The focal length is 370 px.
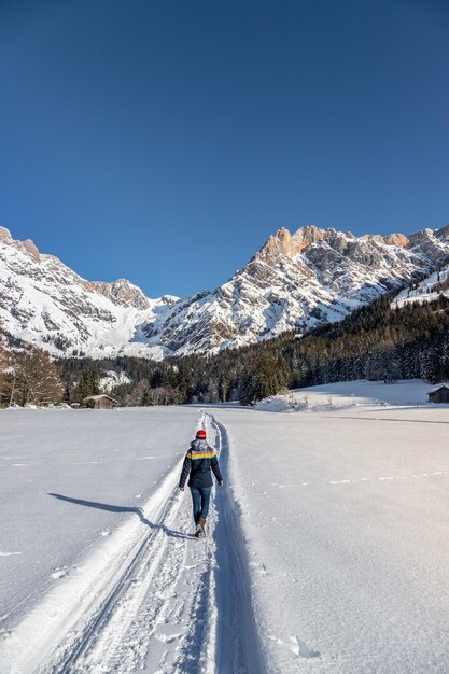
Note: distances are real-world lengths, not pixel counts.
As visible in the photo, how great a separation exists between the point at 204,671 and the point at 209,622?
760 millimetres

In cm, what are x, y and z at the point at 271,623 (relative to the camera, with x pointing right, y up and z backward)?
(47, -284, -365)

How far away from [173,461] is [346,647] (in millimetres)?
11081

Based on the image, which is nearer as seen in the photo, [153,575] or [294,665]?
[294,665]

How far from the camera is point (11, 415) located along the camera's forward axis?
40.1 meters

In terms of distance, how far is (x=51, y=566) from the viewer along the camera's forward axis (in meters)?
4.98

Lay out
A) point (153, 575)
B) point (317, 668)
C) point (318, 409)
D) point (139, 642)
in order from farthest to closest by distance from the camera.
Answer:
point (318, 409)
point (153, 575)
point (139, 642)
point (317, 668)

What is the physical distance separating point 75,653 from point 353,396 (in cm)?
7510

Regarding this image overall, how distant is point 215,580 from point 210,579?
0.29 ft

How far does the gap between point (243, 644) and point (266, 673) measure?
651 millimetres

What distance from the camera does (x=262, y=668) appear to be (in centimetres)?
308

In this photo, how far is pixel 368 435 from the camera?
22016 millimetres

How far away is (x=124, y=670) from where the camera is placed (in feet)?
10.8

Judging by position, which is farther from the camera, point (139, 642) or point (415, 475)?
point (415, 475)

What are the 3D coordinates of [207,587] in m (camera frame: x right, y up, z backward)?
(-0.22, -3.25, -4.79)

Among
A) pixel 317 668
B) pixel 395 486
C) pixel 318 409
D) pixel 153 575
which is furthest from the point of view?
pixel 318 409

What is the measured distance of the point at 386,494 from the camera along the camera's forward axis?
334 inches

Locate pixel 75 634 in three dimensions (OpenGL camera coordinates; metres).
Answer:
(-1.51, -3.04, -3.76)

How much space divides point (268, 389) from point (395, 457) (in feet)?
212

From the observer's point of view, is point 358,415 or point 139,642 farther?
point 358,415

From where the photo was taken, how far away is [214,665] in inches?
130

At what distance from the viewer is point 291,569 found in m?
4.88

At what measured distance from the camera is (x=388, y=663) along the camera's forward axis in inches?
120
